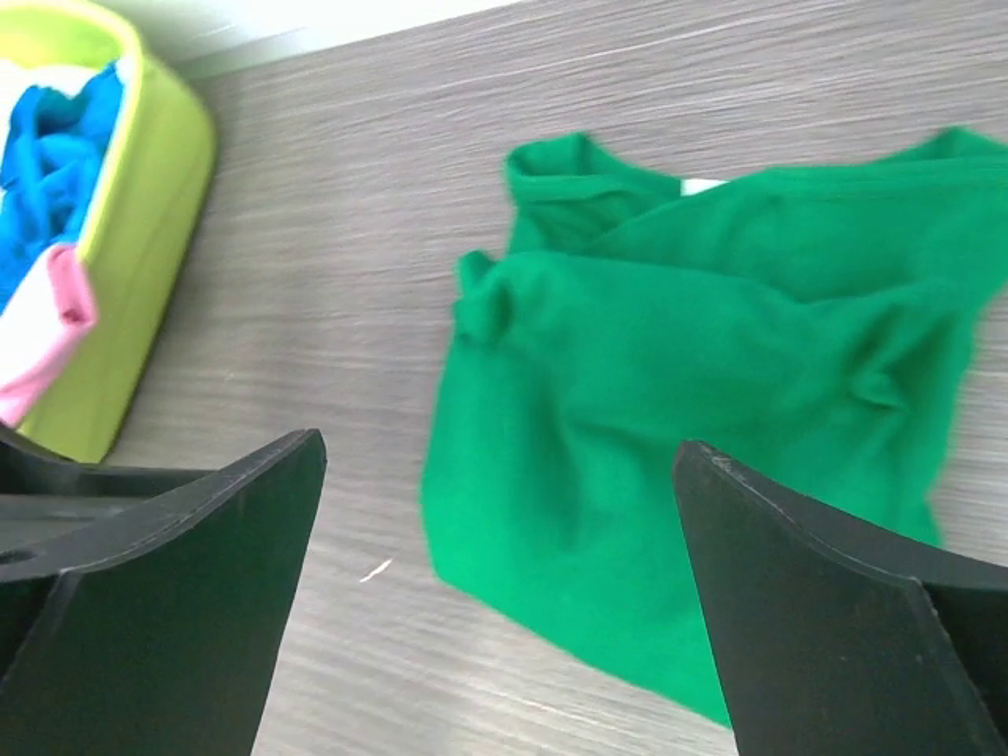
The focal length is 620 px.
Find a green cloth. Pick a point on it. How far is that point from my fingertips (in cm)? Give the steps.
Where the fingertips would meet: pixel (494, 451), depth ≈ 14.9 cm
Green cloth: pixel (870, 252), depth ≈ 23.1 cm
Ahead = object depth - fingertip depth = 23.1 - 14.9 = 8.2 cm
Right of the fingertips ≈ 14.0 cm
Down from the fingertips ≈ -6.5 cm
Straight-line distance = √(ahead² + right² + down²) = √(8.2² + 14.0² + (-6.5)²) = 17.5 cm
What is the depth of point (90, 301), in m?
0.353
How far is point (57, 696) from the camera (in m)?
0.065
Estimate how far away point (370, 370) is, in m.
0.360
